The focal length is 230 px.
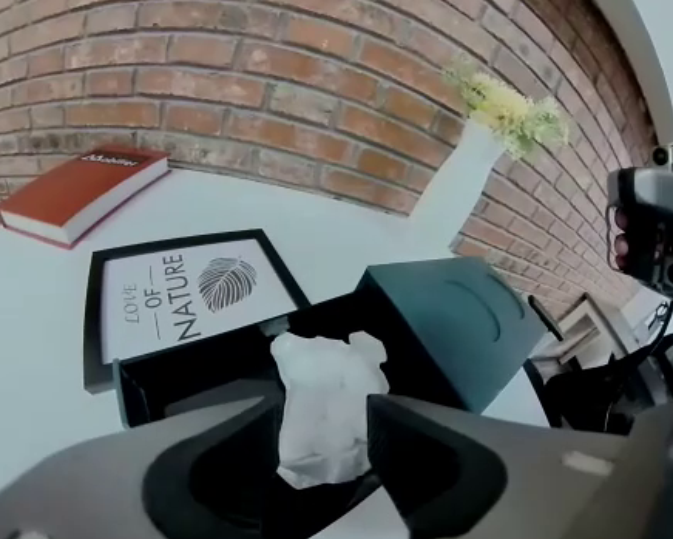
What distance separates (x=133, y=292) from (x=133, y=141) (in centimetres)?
37.5

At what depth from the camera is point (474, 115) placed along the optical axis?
11.48 inches

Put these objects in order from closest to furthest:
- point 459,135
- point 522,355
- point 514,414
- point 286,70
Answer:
point 522,355 → point 514,414 → point 286,70 → point 459,135

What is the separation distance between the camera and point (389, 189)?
490 mm

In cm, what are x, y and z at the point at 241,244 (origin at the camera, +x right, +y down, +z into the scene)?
(-11.4, -3.1, 26.8)

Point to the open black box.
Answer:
(184, 377)

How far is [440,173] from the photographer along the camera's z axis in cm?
36.4

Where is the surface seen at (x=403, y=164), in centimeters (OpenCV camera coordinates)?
(13.9, -21.6, 45.6)

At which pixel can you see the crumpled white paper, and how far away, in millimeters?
(323, 403), 150 millimeters

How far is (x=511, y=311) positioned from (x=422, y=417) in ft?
0.896

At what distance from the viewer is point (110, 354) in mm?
125

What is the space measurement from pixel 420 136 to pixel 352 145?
0.137m

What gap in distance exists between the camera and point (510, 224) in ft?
1.944

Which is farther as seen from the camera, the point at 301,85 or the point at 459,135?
the point at 459,135

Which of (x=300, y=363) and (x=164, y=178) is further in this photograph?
(x=164, y=178)

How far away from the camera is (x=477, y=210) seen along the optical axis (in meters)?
0.551

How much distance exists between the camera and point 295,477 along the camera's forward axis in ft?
0.353

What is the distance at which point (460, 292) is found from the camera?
243 mm

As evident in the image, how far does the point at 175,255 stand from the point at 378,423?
0.815 feet
